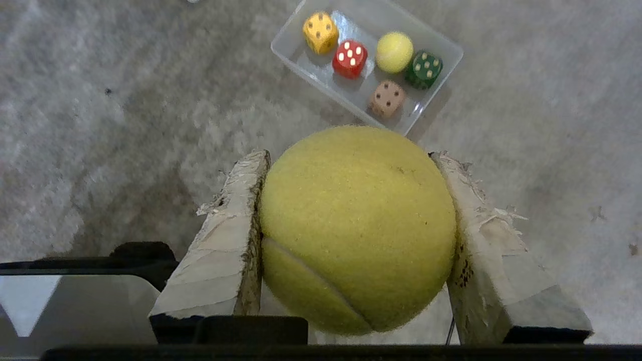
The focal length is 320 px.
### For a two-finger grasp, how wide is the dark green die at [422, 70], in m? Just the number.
0.049

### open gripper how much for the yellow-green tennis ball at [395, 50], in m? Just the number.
0.058

